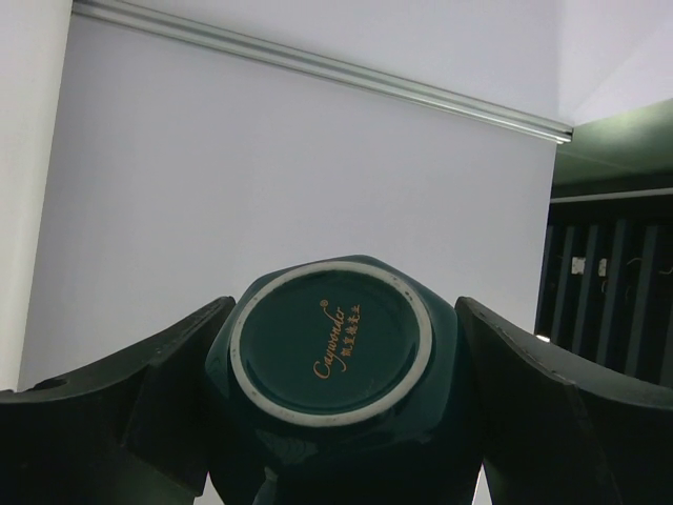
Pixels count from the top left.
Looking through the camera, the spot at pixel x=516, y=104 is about 79.8 cm away.
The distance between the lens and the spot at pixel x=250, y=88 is 70.9 cm.
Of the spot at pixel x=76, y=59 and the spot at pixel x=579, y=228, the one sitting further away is the spot at pixel x=579, y=228.
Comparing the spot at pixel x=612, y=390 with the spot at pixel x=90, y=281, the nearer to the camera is the spot at pixel x=612, y=390.
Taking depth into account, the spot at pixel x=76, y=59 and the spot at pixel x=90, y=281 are 34.8 cm apart.
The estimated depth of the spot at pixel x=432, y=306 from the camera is 10.4 cm.
